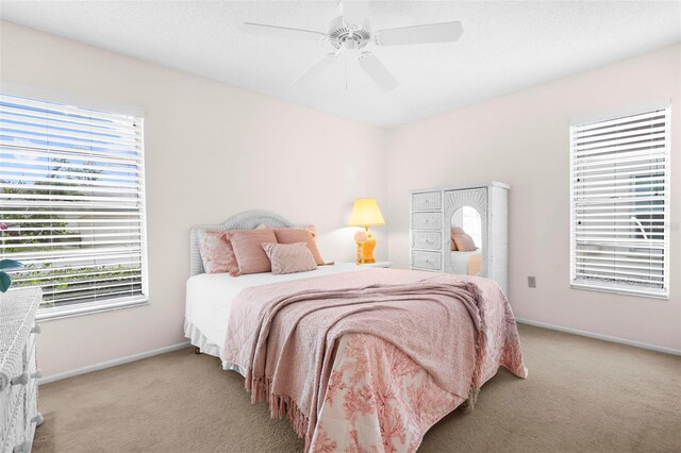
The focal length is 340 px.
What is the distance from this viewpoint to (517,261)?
12.1 feet

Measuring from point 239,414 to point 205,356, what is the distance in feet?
3.37

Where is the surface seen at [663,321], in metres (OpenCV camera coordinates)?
(2.68, 0.79, 2.80)

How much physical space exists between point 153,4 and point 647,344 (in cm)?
457

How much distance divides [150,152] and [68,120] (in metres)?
0.57

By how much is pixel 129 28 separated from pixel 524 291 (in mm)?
4259

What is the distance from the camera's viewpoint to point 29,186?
7.86 ft

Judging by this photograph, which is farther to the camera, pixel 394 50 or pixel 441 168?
pixel 441 168

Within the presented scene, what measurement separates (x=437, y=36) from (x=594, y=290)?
2.79 metres

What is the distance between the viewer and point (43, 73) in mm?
2438

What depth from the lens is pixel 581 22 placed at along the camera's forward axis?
7.80 ft

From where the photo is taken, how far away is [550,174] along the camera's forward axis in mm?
3430

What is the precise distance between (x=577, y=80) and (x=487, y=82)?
0.81 m

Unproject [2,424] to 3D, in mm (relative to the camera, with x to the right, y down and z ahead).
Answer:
(-951, 559, 949)

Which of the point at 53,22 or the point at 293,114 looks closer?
the point at 53,22

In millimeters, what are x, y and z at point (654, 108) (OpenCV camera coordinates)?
(2652, -992, 2844)

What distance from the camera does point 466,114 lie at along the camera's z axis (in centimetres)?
407

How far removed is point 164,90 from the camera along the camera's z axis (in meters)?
2.97

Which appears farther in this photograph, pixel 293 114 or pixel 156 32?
pixel 293 114

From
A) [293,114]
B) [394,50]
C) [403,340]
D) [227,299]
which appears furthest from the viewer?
[293,114]

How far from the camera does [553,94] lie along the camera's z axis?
3.39 meters

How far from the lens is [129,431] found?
183 centimetres

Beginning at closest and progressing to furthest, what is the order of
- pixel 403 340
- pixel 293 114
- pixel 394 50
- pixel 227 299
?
1. pixel 403 340
2. pixel 227 299
3. pixel 394 50
4. pixel 293 114
